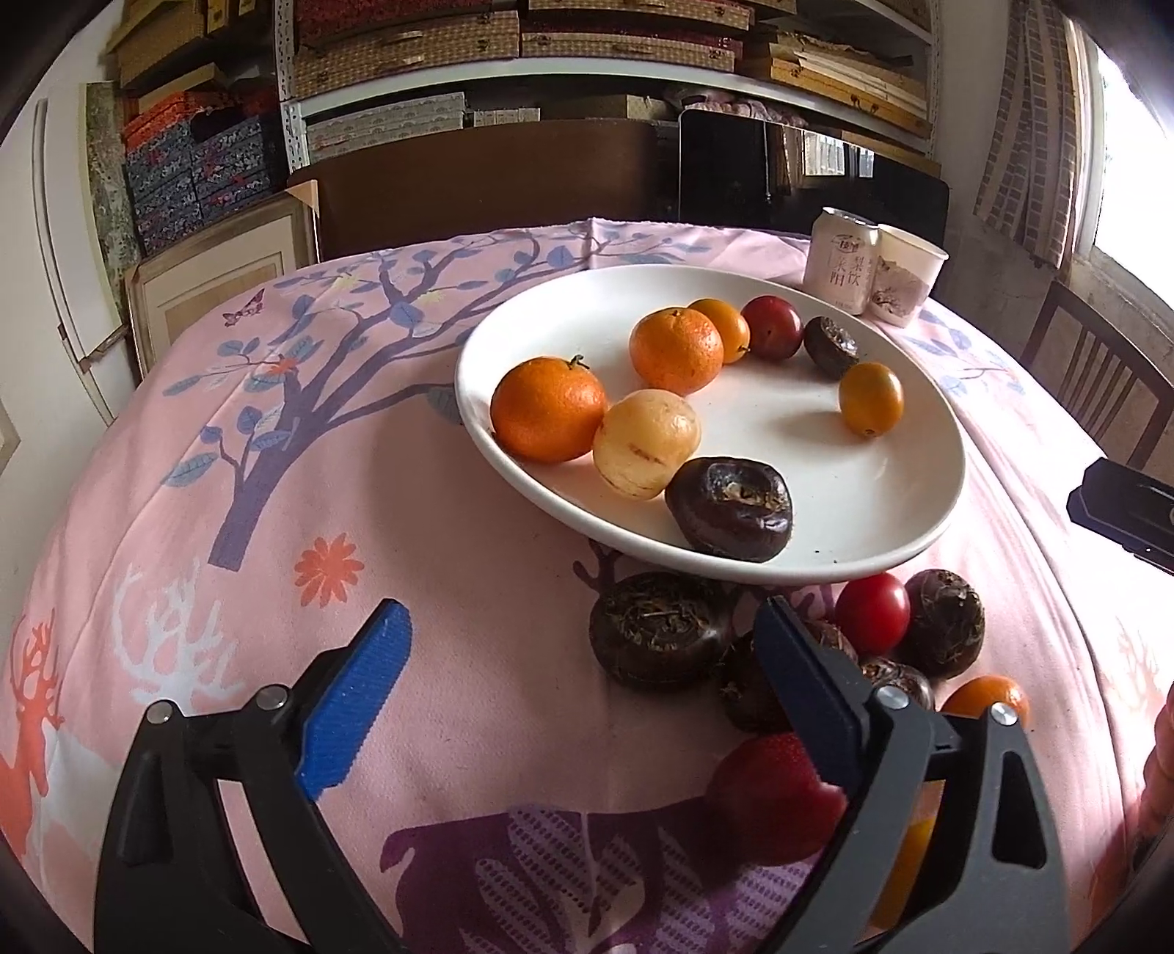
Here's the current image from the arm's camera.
The pale yellow fruit seen at (646, 435) is where the white plate seen at (870, 501) has to end up. Which way does it move, left or right? -> left
Is the gripper opening of 8 centimeters too narrow to fit around the pale yellow fruit seen at (646, 435)? Yes or no? -> No
in the photo, does the mandarin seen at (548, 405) have to go down or up to get to the wrinkled dark purple fruit seen at (662, 630)? -> down
